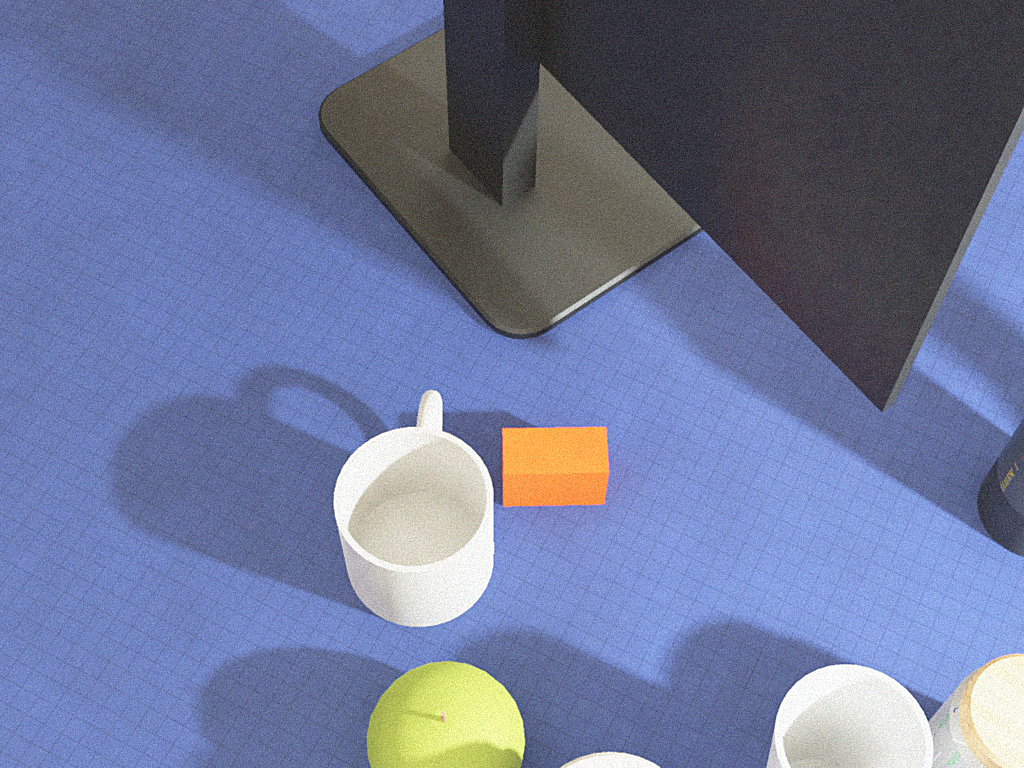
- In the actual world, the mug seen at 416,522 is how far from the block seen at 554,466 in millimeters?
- About 85 mm apart.
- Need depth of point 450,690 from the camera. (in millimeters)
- The camera is 742 mm from point 450,690.
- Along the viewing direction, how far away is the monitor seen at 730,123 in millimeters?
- Roughly 727 mm from the viewpoint.
